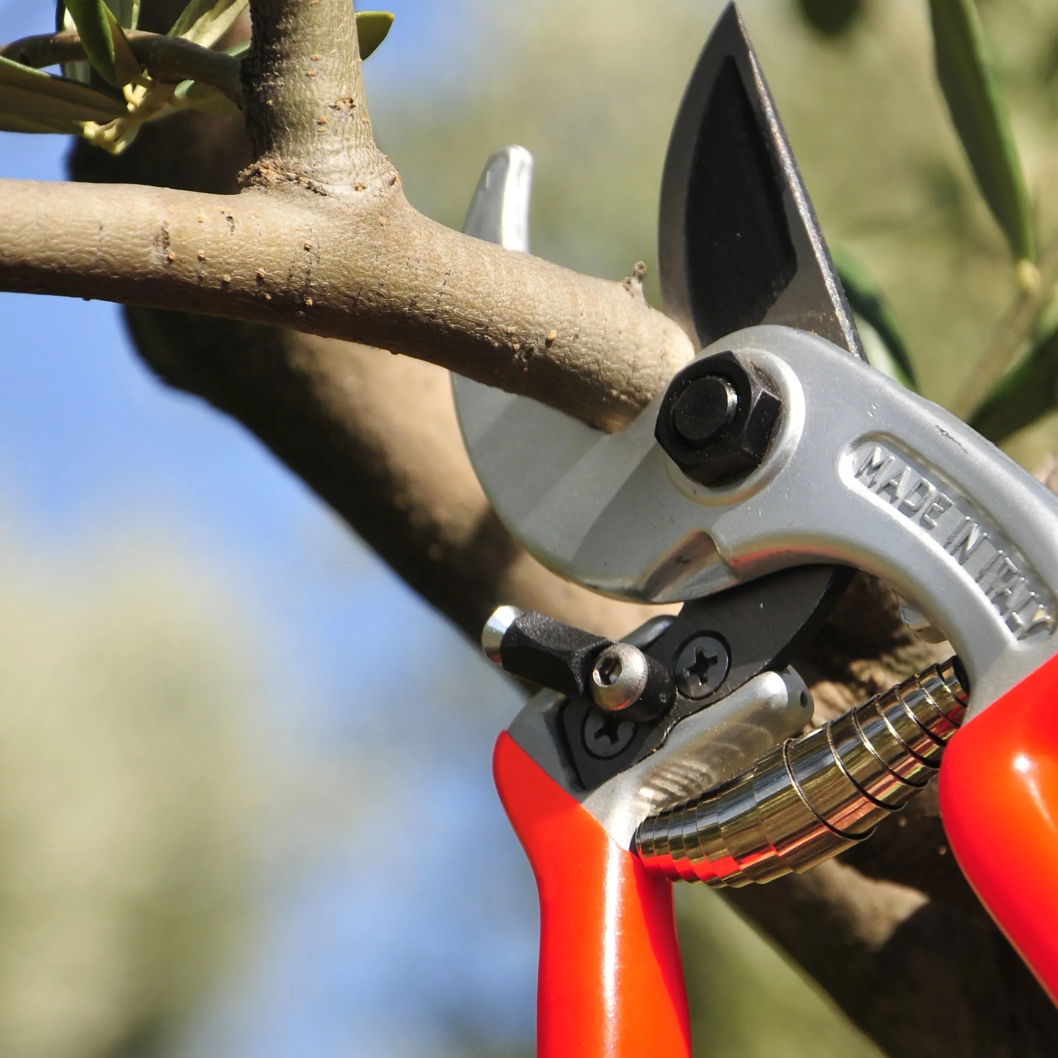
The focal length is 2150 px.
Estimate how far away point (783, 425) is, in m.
0.264
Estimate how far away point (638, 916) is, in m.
0.265
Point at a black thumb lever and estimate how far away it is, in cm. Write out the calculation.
Position in the image: (578, 664)
Edge pixels: (484, 626), (672, 700)
Size in pixels = sqrt((672 - 484)^2 + (700 - 626)^2) = 202 px
Real size ≈ 2.6 cm
Distance = focal length * real size / size in pixels = 2150 * 2.6 / 202 = 27.7 cm
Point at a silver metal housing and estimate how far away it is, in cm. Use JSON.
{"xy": [810, 506], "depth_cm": 26.2}
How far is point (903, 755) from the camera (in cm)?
24.8
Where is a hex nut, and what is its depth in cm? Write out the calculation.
Position in the image: (718, 418)
Edge pixels: (692, 476), (744, 360)
Size in pixels = sqrt((744 - 692)^2 + (476 - 360)^2) = 127 px
Real size ≈ 1.6 cm
Distance = focal length * real size / size in pixels = 2150 * 1.6 / 127 = 27.1 cm
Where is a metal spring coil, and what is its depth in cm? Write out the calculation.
Position in the image: (812, 788)
Edge pixels: (664, 871), (964, 704)
Size in pixels = sqrt((964 - 664)^2 + (871 - 704)^2) = 343 px
Real size ≈ 4.0 cm
Distance = focal length * real size / size in pixels = 2150 * 4.0 / 343 = 25.1 cm
